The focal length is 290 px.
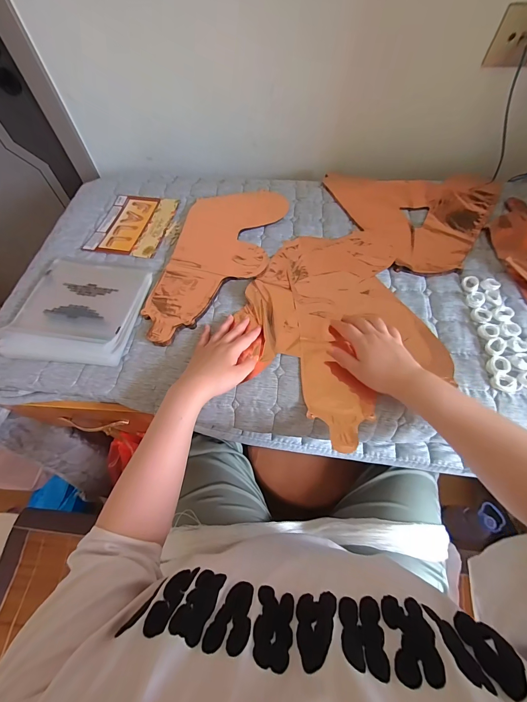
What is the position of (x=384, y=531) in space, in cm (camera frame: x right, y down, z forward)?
(21.5, 32.1, 52.3)

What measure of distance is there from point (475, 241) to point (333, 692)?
0.709m

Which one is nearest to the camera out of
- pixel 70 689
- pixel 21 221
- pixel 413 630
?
pixel 70 689

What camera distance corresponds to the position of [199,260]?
61.2 centimetres

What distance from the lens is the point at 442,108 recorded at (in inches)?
27.18

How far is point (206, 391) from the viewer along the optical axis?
42.7cm

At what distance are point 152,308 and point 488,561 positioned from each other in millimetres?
603

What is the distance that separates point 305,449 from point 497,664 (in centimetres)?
40.5

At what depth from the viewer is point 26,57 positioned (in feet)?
2.278

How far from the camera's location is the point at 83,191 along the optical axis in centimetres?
75.5

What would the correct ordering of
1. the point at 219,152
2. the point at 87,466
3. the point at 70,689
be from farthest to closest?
the point at 219,152 → the point at 87,466 → the point at 70,689

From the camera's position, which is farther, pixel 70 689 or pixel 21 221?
pixel 21 221

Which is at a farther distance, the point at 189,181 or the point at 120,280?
the point at 189,181

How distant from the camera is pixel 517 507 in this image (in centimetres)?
33.1

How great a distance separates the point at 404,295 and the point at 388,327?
4.66 inches

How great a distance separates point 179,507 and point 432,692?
470 mm

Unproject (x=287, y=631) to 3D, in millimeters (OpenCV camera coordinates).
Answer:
(19, 224, 236)

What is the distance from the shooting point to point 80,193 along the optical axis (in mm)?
749

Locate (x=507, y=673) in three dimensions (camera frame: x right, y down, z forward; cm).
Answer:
(16.6, 21.9, 20.0)

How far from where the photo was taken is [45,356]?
1.639 feet

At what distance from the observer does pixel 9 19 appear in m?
0.643

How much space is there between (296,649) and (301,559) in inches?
4.39
